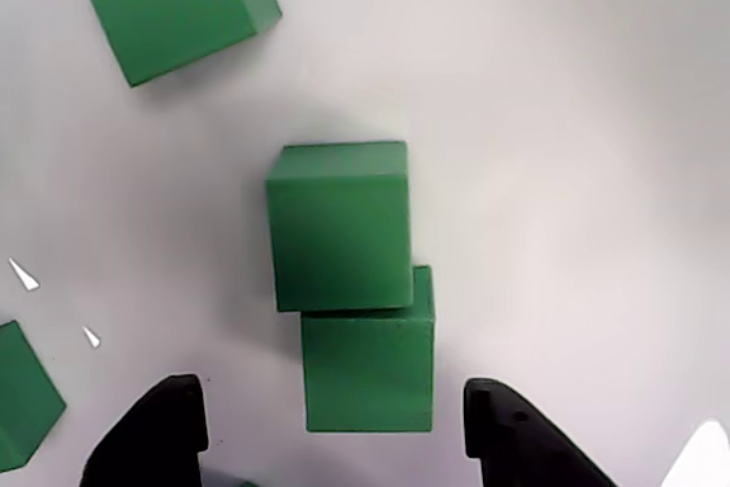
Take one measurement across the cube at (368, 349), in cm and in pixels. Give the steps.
Real span ≈ 2.0 cm
Endpoints: (303, 349), (432, 349)
Span in the image = 432 − 303 = 129 px
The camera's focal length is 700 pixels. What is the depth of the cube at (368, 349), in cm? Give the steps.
Distance = focal length × real span ÷ span in the image = 700 × 2.0 ÷ 129 = 10.9 cm
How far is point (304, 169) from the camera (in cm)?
9.9
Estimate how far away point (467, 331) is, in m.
0.123
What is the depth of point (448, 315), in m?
0.122
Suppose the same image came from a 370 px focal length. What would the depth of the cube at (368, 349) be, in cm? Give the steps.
Distance = focal length × real span ÷ span in the image = 370 × 2.0 ÷ 129 = 5.7 cm
